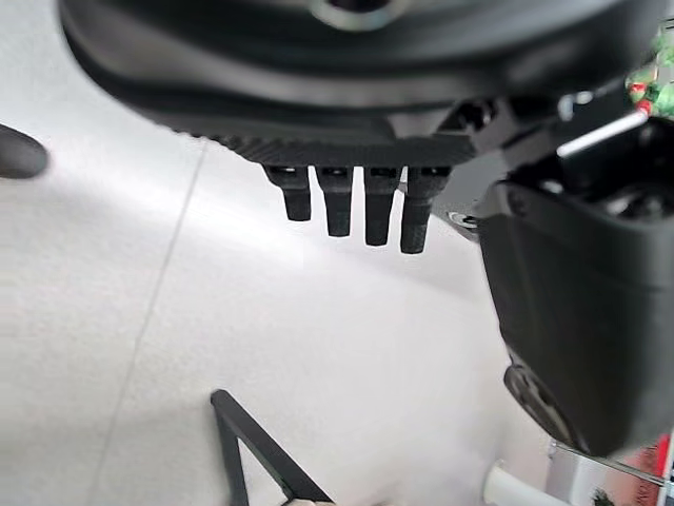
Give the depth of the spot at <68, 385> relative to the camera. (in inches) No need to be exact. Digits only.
20
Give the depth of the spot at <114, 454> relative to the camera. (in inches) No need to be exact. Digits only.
22
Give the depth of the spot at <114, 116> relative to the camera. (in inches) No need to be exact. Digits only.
20
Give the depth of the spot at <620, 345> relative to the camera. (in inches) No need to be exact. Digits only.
2
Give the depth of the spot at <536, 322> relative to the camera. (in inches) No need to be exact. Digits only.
3
